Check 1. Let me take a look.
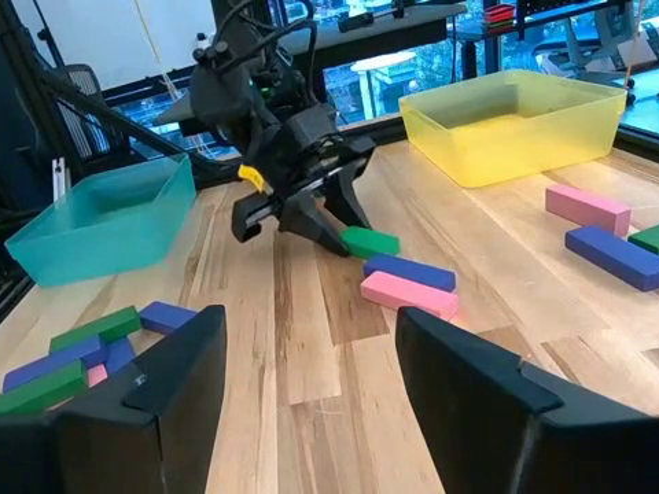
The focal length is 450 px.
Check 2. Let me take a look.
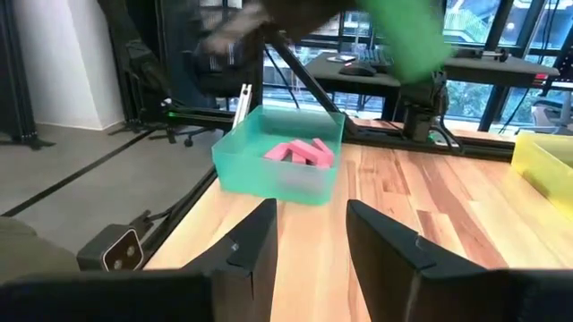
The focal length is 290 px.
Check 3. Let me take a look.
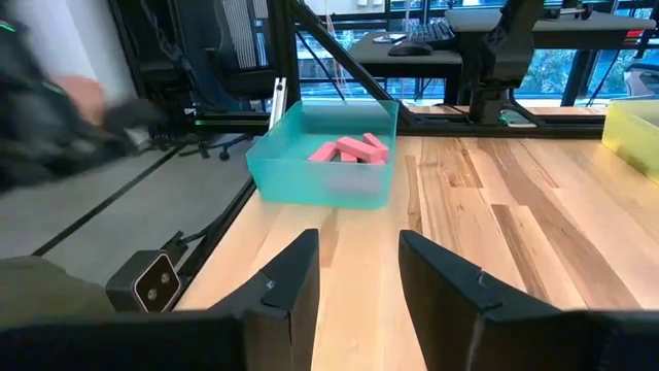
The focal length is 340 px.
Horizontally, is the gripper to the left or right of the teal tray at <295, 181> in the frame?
right
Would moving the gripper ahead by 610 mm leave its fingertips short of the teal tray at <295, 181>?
No
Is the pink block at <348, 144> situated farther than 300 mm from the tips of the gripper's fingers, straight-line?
Yes
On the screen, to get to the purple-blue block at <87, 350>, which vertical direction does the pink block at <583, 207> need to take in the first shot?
down
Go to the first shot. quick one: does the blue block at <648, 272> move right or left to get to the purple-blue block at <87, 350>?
left
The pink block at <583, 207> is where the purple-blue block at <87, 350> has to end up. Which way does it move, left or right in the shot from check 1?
right
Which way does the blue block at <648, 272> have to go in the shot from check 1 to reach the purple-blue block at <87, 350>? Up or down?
down
